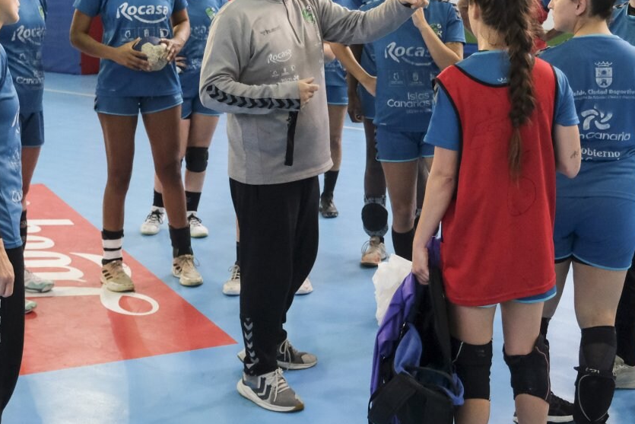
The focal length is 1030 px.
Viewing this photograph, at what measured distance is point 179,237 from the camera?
18.2 ft

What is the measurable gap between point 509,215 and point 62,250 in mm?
3778

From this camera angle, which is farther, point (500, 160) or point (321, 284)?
point (321, 284)

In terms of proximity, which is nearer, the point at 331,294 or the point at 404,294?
the point at 404,294

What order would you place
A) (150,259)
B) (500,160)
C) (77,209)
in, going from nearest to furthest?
(500,160) → (150,259) → (77,209)

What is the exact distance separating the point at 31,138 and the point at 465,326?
2984 millimetres

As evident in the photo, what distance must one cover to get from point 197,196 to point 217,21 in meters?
2.65

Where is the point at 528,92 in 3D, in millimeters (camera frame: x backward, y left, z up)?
(-2810, -583, 330)

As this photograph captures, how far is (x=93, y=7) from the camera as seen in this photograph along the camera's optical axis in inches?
204

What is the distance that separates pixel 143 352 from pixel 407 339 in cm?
186

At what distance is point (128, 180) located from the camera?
523 cm

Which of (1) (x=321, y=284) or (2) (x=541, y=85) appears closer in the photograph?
(2) (x=541, y=85)

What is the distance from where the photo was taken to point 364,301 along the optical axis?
5.30m

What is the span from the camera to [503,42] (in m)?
2.88

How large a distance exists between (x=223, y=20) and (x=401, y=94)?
1.25 m

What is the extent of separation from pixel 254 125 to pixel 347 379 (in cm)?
119

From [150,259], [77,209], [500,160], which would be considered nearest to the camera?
[500,160]

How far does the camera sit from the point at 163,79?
17.2ft

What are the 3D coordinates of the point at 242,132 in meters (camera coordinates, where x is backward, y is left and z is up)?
(-3.81, 0.28, 0.30)

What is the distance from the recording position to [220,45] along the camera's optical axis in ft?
12.2

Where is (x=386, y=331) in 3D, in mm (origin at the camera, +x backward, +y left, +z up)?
(-3084, -207, -352)

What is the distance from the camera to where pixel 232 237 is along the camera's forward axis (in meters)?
6.43

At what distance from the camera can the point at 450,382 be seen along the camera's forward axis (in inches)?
119
